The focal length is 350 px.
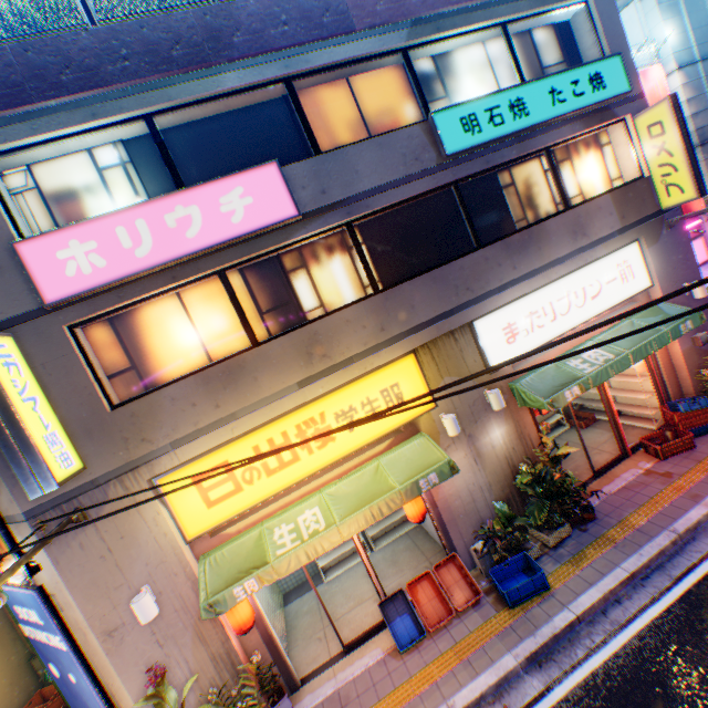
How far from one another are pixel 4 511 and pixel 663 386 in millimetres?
15505

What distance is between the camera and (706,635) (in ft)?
18.2

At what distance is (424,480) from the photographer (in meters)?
6.92

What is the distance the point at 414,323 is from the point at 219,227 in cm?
427

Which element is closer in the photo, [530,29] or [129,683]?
[129,683]

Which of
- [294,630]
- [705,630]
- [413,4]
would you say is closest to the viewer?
[705,630]

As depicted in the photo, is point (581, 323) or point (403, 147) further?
point (581, 323)

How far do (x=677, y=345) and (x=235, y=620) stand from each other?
1253 cm

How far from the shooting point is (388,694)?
255 inches

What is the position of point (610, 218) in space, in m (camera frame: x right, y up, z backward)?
(6.51, 3.45, -9.00)

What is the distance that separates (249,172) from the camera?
6.61 meters

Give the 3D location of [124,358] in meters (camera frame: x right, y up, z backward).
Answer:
(-4.39, -0.10, -6.77)

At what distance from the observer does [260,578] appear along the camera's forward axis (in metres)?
6.16

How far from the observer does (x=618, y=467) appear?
945 centimetres

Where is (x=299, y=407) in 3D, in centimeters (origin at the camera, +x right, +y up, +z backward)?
(-110, -108, -713)

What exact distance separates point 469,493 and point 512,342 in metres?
3.72

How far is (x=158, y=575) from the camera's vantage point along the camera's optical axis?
638cm

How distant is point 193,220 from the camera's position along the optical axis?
6.36 meters

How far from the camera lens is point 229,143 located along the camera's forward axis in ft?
23.9

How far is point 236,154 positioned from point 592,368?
9.17 meters

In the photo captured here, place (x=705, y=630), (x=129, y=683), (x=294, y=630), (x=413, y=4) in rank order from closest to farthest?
(x=705, y=630) < (x=129, y=683) < (x=413, y=4) < (x=294, y=630)

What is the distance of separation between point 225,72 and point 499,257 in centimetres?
670
